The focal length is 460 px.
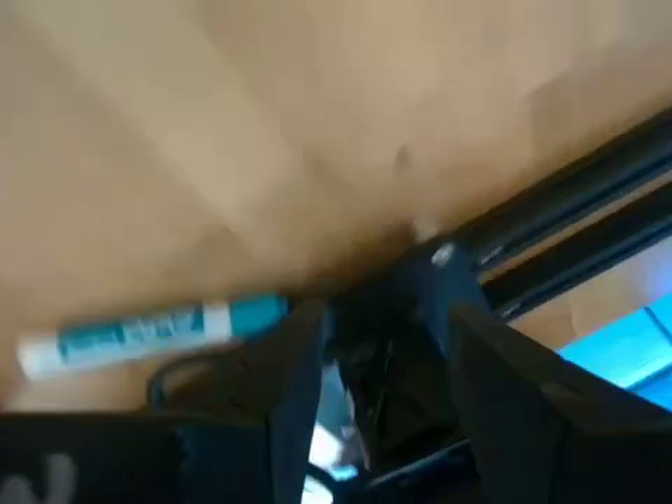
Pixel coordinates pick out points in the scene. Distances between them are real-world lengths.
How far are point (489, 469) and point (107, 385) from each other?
0.227 metres

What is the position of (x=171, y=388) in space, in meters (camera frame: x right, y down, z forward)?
(-0.093, 0.077, 0.262)

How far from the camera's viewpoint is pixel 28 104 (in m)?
0.154

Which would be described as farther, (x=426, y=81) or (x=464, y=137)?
(x=464, y=137)

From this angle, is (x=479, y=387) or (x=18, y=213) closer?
(x=479, y=387)

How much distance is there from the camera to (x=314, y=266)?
22.8cm

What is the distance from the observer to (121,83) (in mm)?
157

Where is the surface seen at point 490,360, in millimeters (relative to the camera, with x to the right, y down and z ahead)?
(28, 19, 82)

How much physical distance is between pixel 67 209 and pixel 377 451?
6.22 inches

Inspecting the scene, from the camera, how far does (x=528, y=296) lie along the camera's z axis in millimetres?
252

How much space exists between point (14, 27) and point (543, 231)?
22.5 centimetres

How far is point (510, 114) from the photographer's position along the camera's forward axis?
0.650ft

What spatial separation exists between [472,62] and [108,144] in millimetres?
142

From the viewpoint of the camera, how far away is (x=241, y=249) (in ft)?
0.696

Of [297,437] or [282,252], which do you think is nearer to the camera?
[297,437]

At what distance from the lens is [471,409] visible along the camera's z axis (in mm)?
92

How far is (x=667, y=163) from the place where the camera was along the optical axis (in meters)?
0.215
